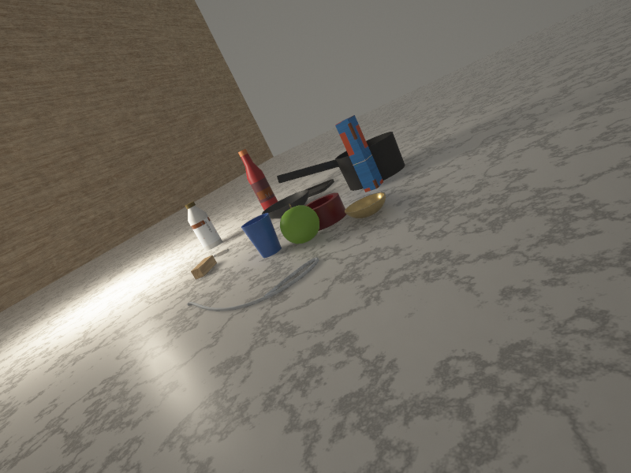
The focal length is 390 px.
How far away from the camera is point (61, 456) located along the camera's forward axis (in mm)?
452

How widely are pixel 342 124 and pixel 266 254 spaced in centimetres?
35.7

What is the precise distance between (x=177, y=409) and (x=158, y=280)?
805mm

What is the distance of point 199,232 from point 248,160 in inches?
12.23

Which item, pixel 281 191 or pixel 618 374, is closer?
pixel 618 374

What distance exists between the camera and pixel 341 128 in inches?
36.38

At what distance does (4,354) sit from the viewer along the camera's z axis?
1.22 metres

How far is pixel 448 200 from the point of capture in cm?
64.4

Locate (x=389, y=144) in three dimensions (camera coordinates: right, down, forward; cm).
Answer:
(18.9, -23.6, 99.7)

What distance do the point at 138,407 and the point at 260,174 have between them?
97.4cm

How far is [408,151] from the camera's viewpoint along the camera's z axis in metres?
1.22

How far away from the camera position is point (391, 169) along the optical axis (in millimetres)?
1003

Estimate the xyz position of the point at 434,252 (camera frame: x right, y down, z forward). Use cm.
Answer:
(15.1, 2.1, 49.3)

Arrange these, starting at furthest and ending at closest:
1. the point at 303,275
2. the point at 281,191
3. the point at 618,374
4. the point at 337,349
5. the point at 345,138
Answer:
the point at 281,191, the point at 345,138, the point at 303,275, the point at 337,349, the point at 618,374

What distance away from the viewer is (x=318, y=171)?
3.474 feet

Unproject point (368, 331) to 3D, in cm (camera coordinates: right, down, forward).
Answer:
(5.5, 9.7, 39.8)

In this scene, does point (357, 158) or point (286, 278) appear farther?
point (357, 158)

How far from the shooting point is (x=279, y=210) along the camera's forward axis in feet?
3.63

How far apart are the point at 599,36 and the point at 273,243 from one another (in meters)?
1.72

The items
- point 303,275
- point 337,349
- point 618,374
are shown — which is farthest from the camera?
point 303,275

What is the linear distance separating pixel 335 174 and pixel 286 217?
73.9 centimetres

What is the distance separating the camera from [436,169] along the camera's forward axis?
0.86 m
